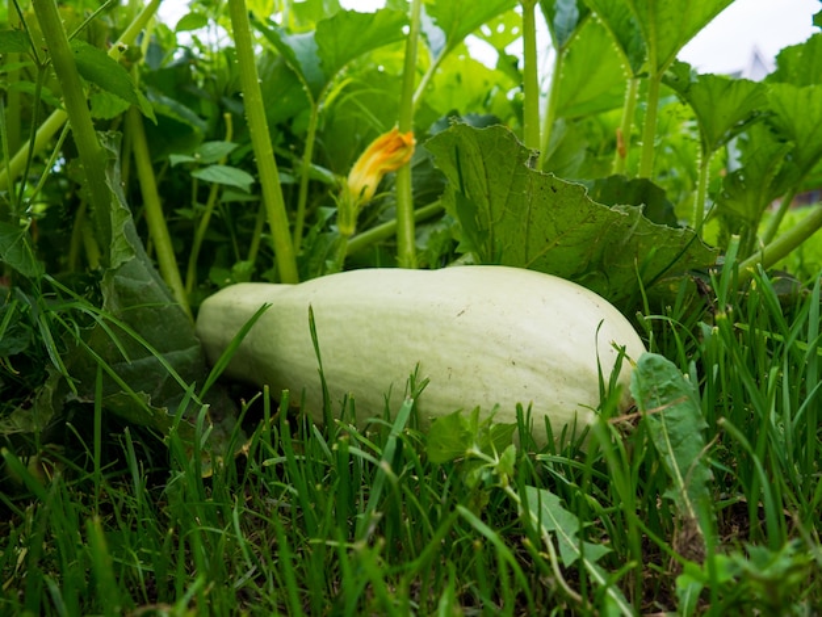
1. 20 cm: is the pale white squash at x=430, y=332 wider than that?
No
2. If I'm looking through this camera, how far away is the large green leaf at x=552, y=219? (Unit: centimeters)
82.8 cm
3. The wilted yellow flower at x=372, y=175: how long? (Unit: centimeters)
9.2 cm
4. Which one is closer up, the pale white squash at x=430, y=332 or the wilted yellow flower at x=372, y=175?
The pale white squash
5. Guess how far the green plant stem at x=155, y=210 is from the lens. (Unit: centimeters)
99.4 cm
